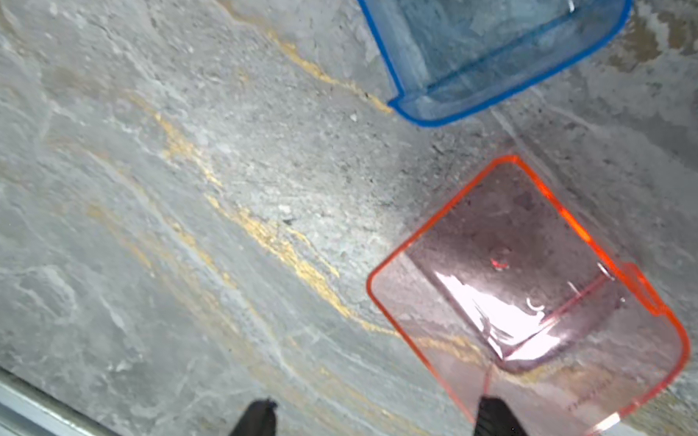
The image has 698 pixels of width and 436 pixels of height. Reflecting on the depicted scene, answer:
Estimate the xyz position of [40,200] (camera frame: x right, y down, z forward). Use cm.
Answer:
(-11.0, -0.7, 18.6)

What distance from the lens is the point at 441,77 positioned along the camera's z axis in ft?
0.444

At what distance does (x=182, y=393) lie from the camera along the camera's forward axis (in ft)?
0.635

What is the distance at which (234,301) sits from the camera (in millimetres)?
176

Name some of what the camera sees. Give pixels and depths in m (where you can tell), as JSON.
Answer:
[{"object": "grey marbled tabletop", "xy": [1, 21], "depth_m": 0.168}, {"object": "clear red plastic tray", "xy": [529, 298]}]

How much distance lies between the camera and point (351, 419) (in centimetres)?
17.7

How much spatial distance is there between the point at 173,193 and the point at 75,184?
3.8 cm

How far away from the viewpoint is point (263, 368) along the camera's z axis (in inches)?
7.13

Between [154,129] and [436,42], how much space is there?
0.314 feet

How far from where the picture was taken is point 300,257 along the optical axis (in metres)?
0.165

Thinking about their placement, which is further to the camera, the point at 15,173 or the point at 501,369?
the point at 15,173

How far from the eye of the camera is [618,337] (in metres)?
0.144

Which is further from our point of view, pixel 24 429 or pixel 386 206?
pixel 24 429

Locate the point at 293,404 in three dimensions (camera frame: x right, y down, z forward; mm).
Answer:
(-18, 59, 182)

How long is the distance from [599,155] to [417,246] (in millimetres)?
58

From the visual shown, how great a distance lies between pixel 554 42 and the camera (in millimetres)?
125

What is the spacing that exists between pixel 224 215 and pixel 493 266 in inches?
3.44
